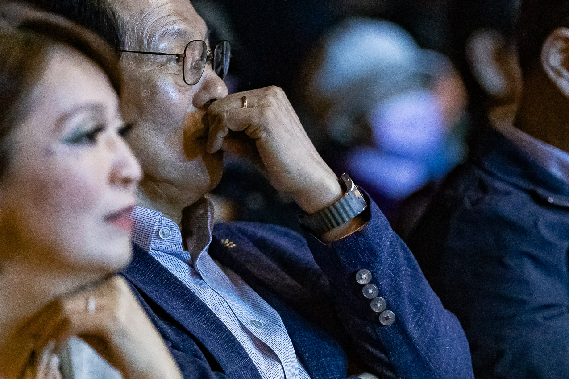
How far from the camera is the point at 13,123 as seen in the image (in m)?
2.47

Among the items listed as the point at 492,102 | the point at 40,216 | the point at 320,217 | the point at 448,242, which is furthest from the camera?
the point at 492,102

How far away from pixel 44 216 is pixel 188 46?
0.97 metres

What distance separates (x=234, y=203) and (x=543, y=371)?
1.63 m

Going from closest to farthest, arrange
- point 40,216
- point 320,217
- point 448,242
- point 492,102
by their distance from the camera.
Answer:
point 40,216 → point 320,217 → point 448,242 → point 492,102

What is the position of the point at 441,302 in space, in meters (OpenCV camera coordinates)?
(0.28, 0.20, 3.78)

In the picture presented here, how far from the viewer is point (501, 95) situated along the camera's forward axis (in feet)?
21.3

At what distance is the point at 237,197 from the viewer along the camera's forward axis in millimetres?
5334

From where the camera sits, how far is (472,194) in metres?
4.25

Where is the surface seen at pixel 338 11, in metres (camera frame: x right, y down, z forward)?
(0.27, -0.89, 10.62)

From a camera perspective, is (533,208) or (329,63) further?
(329,63)

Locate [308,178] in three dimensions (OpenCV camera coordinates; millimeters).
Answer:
(37, -17, 3301)

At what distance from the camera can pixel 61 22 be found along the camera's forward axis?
267cm

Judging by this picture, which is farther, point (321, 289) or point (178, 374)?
point (321, 289)

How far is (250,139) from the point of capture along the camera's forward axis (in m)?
3.43

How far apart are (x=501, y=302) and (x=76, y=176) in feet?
5.24

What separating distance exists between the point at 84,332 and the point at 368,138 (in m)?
4.28

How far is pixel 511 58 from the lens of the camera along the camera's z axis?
6.54m

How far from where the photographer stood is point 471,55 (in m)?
6.79

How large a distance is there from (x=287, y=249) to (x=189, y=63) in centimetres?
53

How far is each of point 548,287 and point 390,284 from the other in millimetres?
759

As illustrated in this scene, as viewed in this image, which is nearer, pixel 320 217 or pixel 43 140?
pixel 43 140

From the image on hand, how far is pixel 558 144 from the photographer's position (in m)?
4.53
